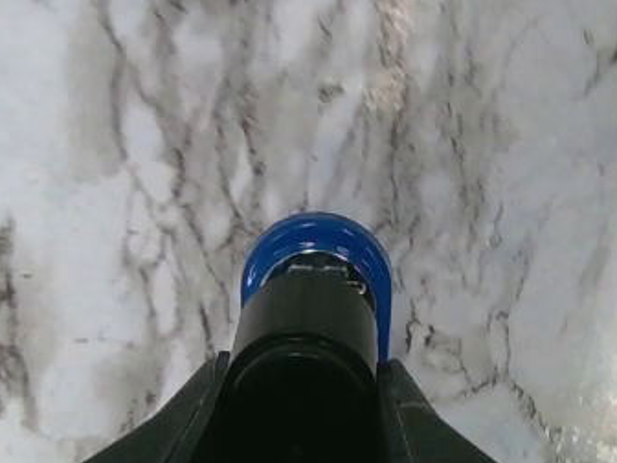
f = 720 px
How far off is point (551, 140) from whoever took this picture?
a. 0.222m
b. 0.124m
a.
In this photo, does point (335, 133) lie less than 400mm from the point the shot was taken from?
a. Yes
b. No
a.
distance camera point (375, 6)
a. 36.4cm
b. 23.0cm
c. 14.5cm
b.
